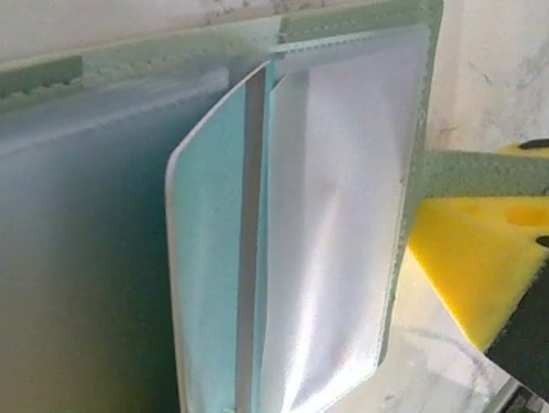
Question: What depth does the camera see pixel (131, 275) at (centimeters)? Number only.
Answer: 9.0

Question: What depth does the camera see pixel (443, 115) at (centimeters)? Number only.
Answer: 18.5

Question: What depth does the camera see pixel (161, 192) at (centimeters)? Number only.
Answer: 9.2

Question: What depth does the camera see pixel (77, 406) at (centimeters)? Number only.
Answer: 8.7

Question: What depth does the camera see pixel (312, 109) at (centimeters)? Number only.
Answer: 12.0

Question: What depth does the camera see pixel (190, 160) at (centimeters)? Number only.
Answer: 8.5

